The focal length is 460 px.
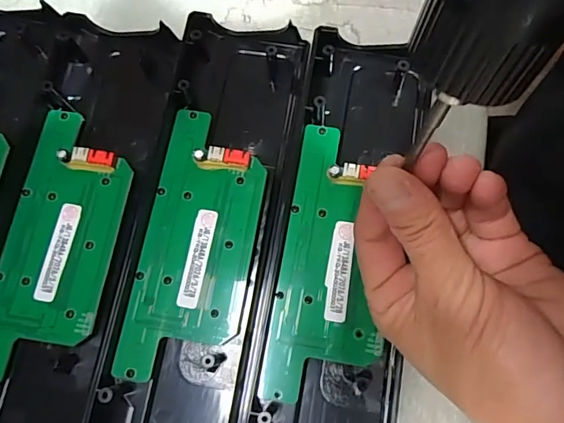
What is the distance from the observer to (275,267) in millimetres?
232

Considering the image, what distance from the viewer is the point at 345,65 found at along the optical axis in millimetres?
263

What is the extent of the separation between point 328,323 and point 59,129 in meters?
0.17

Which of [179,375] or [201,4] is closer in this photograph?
[179,375]

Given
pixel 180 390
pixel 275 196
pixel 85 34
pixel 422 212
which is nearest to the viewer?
pixel 422 212

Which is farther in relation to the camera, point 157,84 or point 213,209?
point 157,84

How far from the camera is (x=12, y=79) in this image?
26.8cm

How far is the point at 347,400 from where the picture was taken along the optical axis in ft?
0.71

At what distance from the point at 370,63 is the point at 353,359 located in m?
0.16

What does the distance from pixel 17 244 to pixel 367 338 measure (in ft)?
0.59

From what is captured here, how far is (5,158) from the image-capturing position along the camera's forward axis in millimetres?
250

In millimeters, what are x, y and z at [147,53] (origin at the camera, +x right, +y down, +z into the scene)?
(-76, -90, 266)

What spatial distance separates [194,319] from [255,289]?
0.03 metres

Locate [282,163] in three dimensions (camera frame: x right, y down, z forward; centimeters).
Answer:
(0.0, -2.6, 25.0)

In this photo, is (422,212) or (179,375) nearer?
(422,212)

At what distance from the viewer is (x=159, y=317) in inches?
8.86

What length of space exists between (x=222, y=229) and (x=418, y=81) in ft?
0.45

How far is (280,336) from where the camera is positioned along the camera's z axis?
0.724 feet

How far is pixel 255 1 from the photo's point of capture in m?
0.28

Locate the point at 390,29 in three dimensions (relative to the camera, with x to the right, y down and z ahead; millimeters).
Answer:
(63, -106, 268)

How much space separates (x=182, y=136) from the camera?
0.25 meters

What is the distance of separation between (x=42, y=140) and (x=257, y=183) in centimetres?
11.7

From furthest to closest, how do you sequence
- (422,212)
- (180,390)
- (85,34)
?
1. (85,34)
2. (180,390)
3. (422,212)
